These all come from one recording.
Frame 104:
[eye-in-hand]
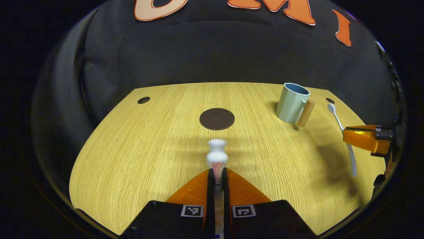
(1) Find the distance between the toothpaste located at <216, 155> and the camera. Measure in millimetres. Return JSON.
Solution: {"value_mm": 161}
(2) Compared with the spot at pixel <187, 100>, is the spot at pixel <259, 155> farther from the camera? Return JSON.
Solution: {"value": false}
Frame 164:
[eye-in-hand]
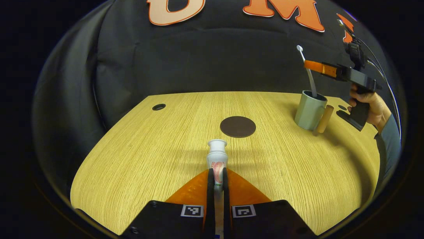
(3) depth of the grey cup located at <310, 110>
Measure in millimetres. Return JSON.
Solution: {"value_mm": 268}
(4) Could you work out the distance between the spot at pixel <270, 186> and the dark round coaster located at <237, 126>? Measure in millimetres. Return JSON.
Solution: {"value_mm": 201}
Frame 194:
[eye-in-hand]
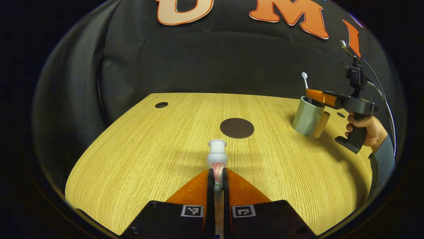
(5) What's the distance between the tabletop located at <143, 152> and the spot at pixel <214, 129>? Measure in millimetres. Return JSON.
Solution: {"value_mm": 214}
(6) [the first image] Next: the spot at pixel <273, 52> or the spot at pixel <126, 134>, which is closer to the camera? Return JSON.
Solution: {"value": "spot at pixel <126, 134>"}
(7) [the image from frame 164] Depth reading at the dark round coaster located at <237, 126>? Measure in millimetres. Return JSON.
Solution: {"value_mm": 345}
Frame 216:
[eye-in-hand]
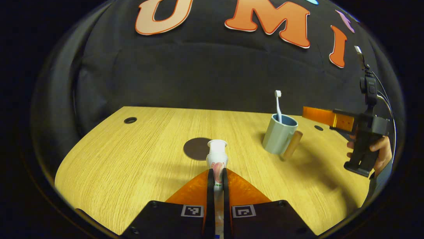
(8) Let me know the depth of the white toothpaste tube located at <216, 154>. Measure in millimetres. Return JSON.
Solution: {"value_mm": 157}
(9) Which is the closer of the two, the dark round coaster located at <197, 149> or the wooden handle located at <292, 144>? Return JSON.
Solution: {"value": "wooden handle"}
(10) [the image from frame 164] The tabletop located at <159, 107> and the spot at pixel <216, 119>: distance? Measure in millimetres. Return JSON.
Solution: {"value_mm": 267}
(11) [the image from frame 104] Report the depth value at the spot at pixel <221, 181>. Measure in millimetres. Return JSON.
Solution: {"value_mm": 125}
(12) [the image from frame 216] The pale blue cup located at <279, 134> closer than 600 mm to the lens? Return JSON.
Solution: {"value": true}
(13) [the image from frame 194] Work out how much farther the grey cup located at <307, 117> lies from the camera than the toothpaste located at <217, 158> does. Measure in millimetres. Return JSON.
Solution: {"value_mm": 129}
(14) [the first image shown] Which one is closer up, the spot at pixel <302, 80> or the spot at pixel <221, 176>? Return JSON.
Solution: {"value": "spot at pixel <221, 176>"}
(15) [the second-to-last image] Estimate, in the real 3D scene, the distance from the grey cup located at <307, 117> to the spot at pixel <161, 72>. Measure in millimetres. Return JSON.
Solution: {"value_mm": 628}
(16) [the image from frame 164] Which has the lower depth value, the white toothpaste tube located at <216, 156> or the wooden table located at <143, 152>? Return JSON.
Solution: {"value": "white toothpaste tube"}
